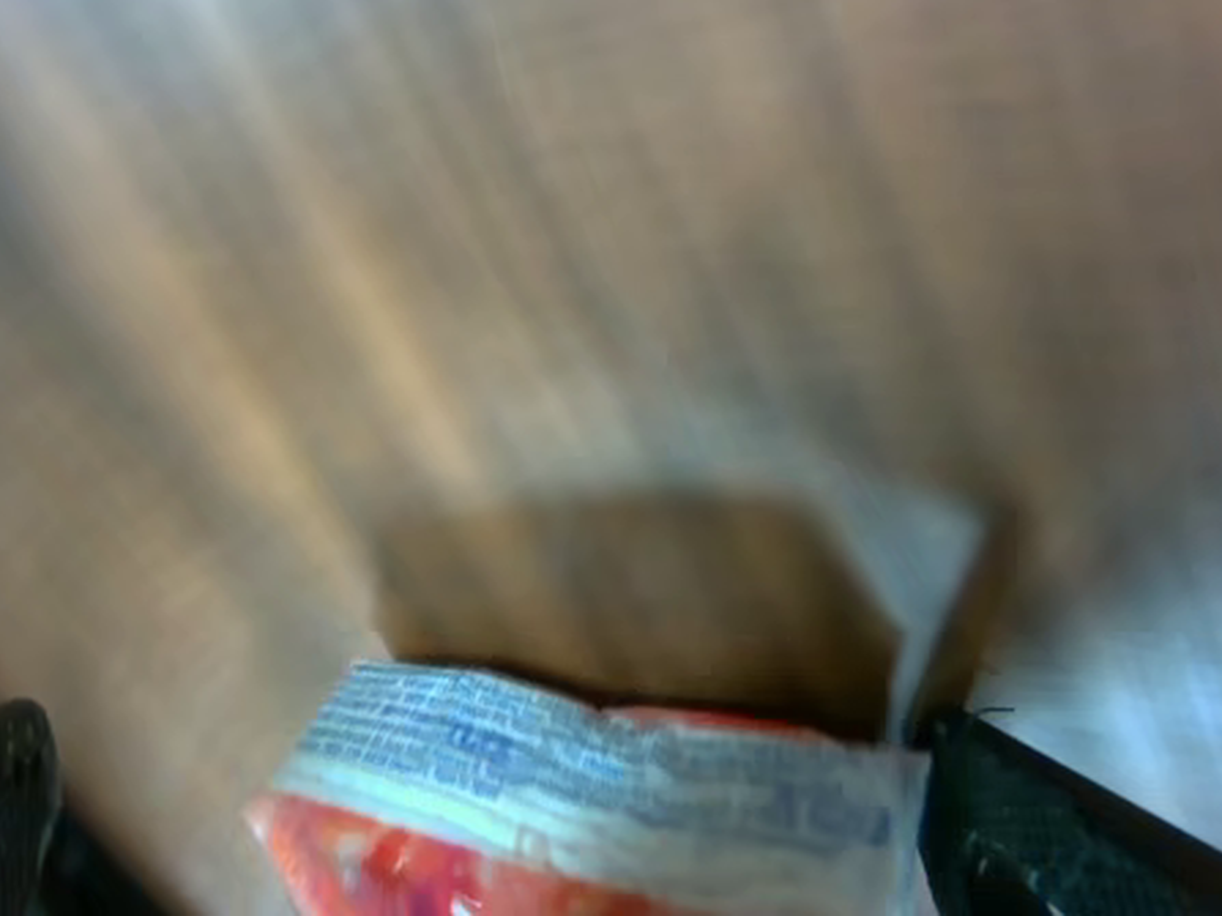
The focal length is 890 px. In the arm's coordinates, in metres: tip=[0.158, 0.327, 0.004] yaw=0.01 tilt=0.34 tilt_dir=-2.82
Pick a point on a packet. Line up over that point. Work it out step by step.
Packet: at (477, 797)
Where the gripper would land: (517, 662)
Gap right in the picture ≈ -0.001 m
Gap up in the picture ≈ -0.008 m
Picture right, in the arm's axes = (cos(yaw), sin(yaw)) = (cos(0.01), sin(0.01)) = (1.000, 0.010)
Picture up, in the arm's axes = (-sin(yaw), cos(yaw)) = (-0.010, 1.000)
Move = gap right × picture right + gap up × picture up = -0.001 × (1.000, 0.010) + (-0.008) × (-0.010, 1.000) = (-0.001, -0.008) m
Target = tip + move = (0.158, 0.327) + (-0.001, -0.008) = (0.157, 0.319) m
Length of the move = √((-0.001)² + (-0.008)²) = 0.008 m
Lined up before moving (within 0.02 m)? 0.008 < 0.02, so yes
